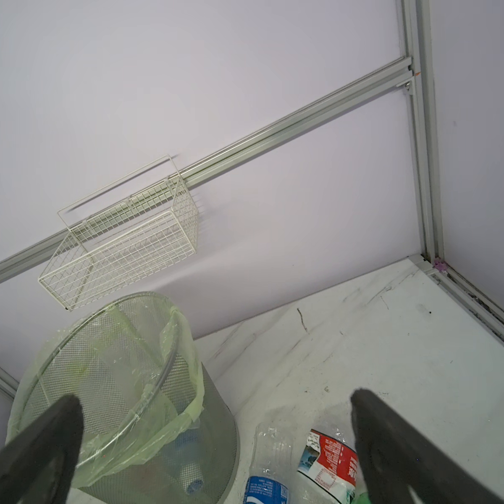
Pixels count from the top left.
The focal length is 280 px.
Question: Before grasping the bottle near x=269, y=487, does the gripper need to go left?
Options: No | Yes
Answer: No

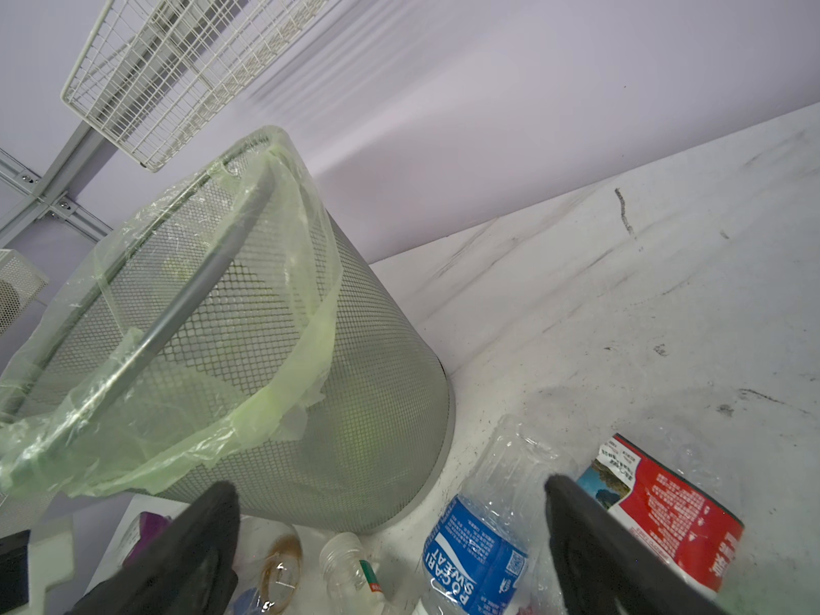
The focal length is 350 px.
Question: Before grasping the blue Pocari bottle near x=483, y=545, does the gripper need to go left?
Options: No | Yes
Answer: No

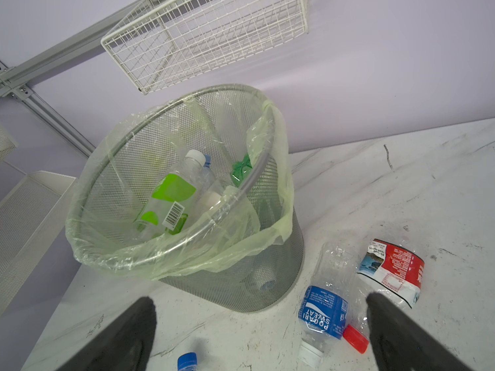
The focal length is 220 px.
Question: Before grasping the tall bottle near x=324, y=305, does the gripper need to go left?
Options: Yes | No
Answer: No

